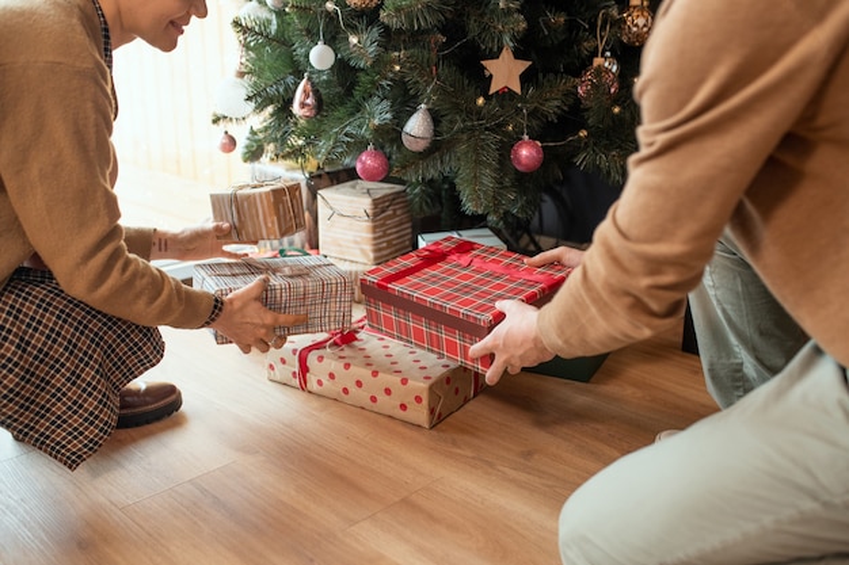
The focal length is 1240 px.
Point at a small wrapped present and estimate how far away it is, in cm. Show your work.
Location: (374, 375)
Endpoints: (269, 354), (475, 394)
Apparent size = sqrt((475 - 269)^2 + (394 - 354)^2) = 210 px
True size ≈ 36.1 cm
Distance = focal length * true size / apparent size = 1240 * 36.1 / 210 = 213.2 cm
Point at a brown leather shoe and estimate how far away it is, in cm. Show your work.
Location: (147, 403)
Endpoints: (118, 412), (179, 393)
Apparent size = sqrt((179 - 118)^2 + (412 - 393)^2) = 64 px
True size ≈ 10.8 cm
Distance = focal length * true size / apparent size = 1240 * 10.8 / 64 = 209.2 cm
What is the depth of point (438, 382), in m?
2.075
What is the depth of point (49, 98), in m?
1.685
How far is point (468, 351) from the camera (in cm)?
198.3
